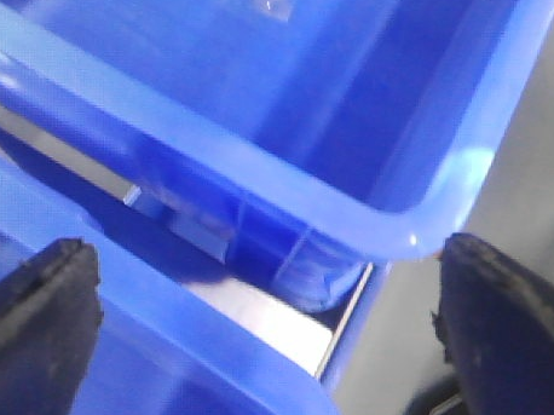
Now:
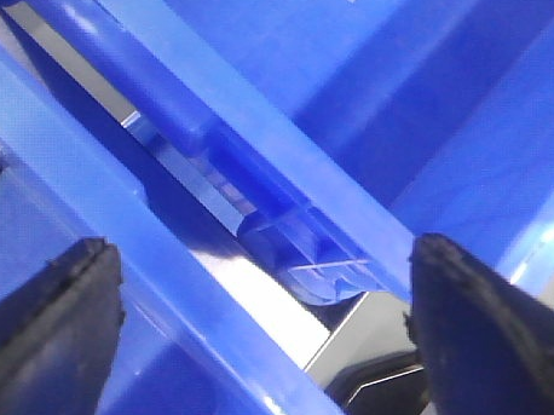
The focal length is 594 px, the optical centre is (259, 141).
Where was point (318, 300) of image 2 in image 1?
[318, 305]
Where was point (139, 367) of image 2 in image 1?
[156, 410]
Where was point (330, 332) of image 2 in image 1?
[333, 331]
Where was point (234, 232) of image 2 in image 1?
[221, 260]
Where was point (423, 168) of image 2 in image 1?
[390, 155]
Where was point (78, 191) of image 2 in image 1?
[27, 230]
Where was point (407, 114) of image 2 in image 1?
[362, 109]
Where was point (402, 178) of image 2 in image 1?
[371, 169]
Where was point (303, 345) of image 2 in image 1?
[309, 348]
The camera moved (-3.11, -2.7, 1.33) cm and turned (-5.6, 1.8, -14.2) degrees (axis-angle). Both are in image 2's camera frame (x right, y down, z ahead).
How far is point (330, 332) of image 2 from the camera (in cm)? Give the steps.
In image 1: (333, 331)
Lens distortion: small
Corrected for the turn = (333, 331) rotated by (5.6, -1.8, 14.2) degrees = (272, 279)
Shift in x = 272 - 330 = -58 px
Pixels from centre = 272 - 259 = 13 px
Depth = (focal length × move right - pixels from centre × move ahead) / shift = (594 × (-3.11) - 13 × 1.33) / (-58) = (-1847.34 - 17.29) / (-58) = -1864.63 / (-58) = 32.1 cm
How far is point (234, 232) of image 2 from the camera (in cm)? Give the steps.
In image 1: (221, 260)
Lens distortion: small
Corrected for the turn = (221, 260) rotated by (5.6, -1.8, 14.2) degrees = (182, 186)
Shift in x = 182 - 234 = -52 px
Pixels from centre = 182 - 259 = -77 px
Depth = (focal length × move right - pixels from centre × move ahead) / shift = (594 × (-3.11) - (-77) × 1.33) / (-52) = (-1847.34 - (-102.41)) / (-52) = -1744.93 / (-52) = 33.6 cm
